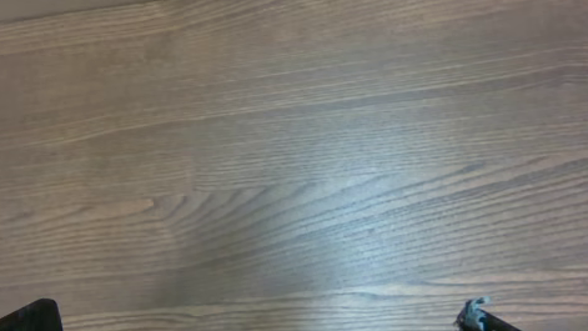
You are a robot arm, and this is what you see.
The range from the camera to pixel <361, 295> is 17 inches.
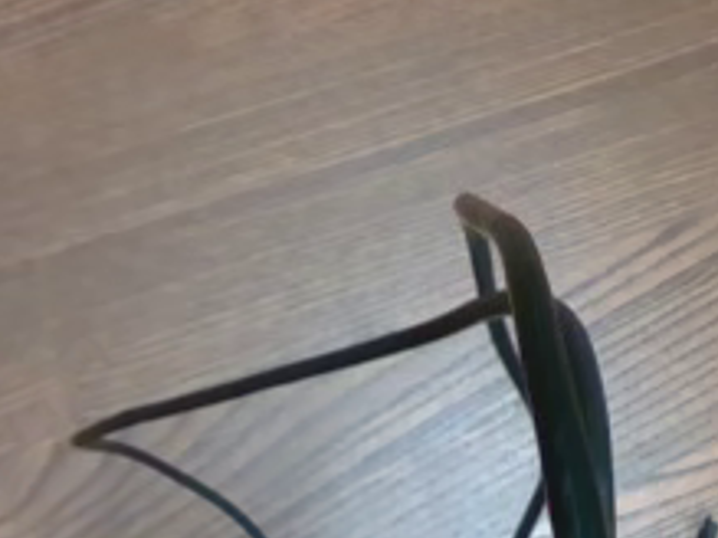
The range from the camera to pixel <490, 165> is 23 inches.
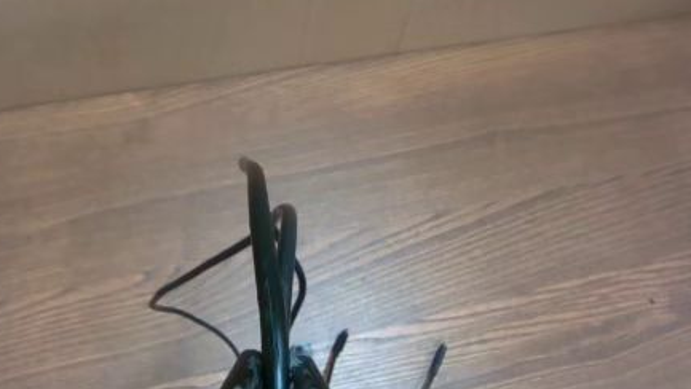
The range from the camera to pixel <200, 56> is 26 inches.
